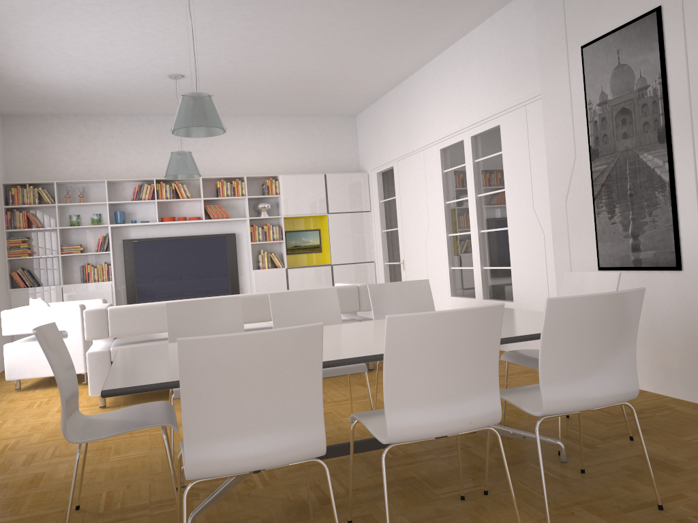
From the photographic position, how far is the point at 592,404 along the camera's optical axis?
241cm

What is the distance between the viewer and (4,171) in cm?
852

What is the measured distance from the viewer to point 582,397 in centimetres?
240

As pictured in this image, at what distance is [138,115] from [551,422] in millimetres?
7679

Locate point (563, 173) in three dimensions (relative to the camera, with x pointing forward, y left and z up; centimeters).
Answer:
(510, -181, 63)

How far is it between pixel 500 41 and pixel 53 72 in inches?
198

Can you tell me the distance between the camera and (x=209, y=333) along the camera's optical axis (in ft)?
12.6

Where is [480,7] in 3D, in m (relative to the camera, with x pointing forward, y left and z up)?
(5.99, -1.30, 2.40)

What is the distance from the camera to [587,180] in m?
4.83

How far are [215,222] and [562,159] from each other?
5822mm

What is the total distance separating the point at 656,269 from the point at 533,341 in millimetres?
1908

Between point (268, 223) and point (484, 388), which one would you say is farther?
point (268, 223)

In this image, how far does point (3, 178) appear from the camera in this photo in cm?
840

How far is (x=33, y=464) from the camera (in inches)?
146

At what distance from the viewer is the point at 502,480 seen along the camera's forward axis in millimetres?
2930

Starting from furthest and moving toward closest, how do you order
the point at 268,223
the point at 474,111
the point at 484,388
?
the point at 268,223 → the point at 474,111 → the point at 484,388

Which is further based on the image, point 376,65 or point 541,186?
point 376,65

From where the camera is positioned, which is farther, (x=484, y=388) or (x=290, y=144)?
(x=290, y=144)

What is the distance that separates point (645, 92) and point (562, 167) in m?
1.02

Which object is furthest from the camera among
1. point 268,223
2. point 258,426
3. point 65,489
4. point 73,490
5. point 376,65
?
point 268,223

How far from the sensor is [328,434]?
12.8 ft

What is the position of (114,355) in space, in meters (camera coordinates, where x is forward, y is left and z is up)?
(5.10, 1.98, -0.90)

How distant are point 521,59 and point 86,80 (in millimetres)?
5096
